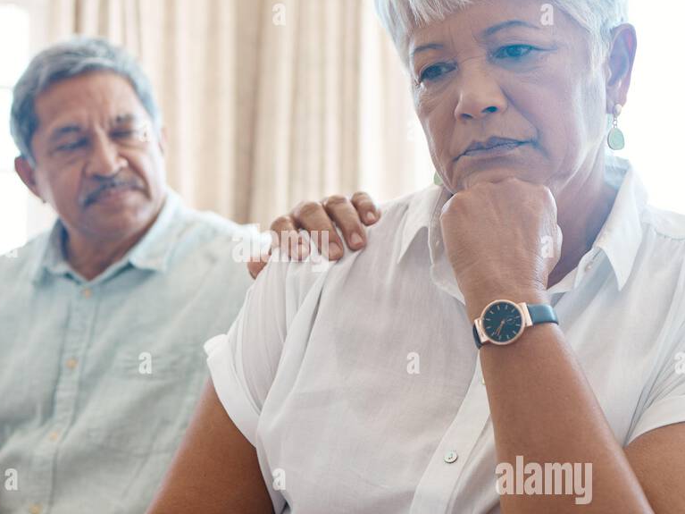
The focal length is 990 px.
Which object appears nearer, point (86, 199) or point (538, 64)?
point (538, 64)

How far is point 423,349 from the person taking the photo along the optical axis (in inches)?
43.2

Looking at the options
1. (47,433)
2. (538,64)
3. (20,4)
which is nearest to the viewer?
(538,64)

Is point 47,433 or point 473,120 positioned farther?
point 47,433

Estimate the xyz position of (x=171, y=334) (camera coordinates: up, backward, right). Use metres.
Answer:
(-0.13, -1.67, -0.29)

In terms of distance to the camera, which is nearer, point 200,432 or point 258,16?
point 200,432

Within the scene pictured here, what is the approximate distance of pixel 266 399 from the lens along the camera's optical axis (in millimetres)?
1124

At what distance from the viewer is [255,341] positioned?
117cm

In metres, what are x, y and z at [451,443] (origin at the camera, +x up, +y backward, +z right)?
(-0.19, -1.01, 0.11)

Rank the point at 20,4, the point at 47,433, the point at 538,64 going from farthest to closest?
the point at 20,4 > the point at 47,433 > the point at 538,64

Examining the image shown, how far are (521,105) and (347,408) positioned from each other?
370mm

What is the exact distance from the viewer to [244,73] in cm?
371

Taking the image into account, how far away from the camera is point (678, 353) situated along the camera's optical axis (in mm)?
1003

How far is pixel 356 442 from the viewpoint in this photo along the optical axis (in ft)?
3.46

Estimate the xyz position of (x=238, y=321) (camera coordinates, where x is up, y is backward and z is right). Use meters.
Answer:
(-0.08, -1.22, -0.13)

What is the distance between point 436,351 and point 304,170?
237 centimetres

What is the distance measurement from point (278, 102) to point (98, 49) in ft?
5.35

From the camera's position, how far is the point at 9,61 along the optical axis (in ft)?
10.9

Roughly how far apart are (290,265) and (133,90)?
2.67 feet

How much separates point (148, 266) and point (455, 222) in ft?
2.73

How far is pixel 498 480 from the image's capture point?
0.92 meters

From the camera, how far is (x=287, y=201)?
344cm

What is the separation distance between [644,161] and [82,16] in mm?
1793
